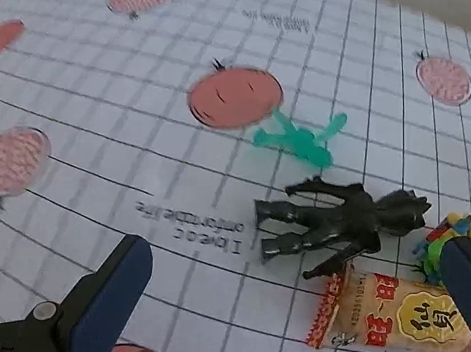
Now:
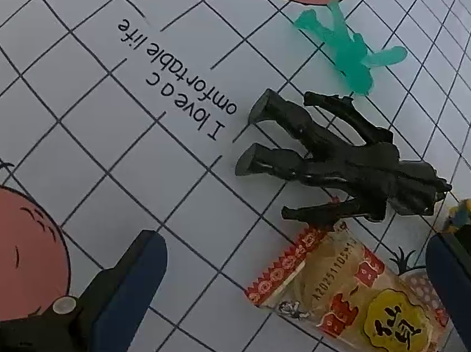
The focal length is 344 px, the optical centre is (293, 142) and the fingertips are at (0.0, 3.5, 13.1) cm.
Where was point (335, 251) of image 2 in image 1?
[353, 287]
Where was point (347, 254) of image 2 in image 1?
[363, 285]
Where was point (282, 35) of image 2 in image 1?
[250, 157]
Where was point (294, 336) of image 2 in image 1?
out of view
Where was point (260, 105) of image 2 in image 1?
[255, 215]
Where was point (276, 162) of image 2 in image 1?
[280, 245]
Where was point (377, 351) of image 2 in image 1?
[424, 343]
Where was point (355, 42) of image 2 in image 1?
[302, 132]
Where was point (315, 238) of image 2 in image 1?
[338, 284]
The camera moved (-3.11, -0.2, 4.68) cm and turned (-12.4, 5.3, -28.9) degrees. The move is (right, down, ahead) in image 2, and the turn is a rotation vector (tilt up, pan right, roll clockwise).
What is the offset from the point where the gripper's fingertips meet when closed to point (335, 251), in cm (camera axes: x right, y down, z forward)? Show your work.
Same point in image 1: (353, 287)
Lens distortion: noticeable, but triangulation still works here
With the camera's turn undone = (353, 287) rotated by (12.4, -5.3, 28.9) degrees = (265, 210)
Shift in x = 265 − 335 = -70 px
Pixels from centre = 265 − 293 = -28 px
Depth = (focal length × move right − pixels from centre × move ahead) / shift = (344 × (-3.11) − (-28) × 4.68) / (-70) = (-1069.84 − (-131.04)) / (-70) = -938.8 / (-70) = 13.4 cm
Right of the camera ≈ 1.7 cm
Down from the camera ≈ 4.5 cm
Offset = (right, down, depth) − fingertips = (1.7, 4.5, 13.4) − (0.0, 3.5, 13.1) = (1.7, 1.0, 0.3) cm
Between the fingers? maybe
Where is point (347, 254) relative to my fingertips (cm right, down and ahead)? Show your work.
Same point in image 1: (363, 285)
Lens distortion: noticeable, but triangulation still works here
With the camera's turn undone = (363, 285) rotated by (12.4, -5.3, 28.9) degrees = (274, 213)
Shift in x = 274 − 347 = -73 px
Pixels from centre = 274 − 293 = -19 px
Depth = (focal length × move right − pixels from centre × move ahead) / shift = (344 × (-3.11) − (-19) × 4.68) / (-73) = (-1069.84 − (-88.92)) / (-73) = -980.92 / (-73) = 13.4 cm
Right of the camera ≈ 2.2 cm
Down from the camera ≈ 4.6 cm
Offset = (right, down, depth) − fingertips = (2.2, 4.6, 13.4) − (0.0, 3.5, 13.1) = (2.2, 1.1, 0.3) cm
Between the fingers? maybe
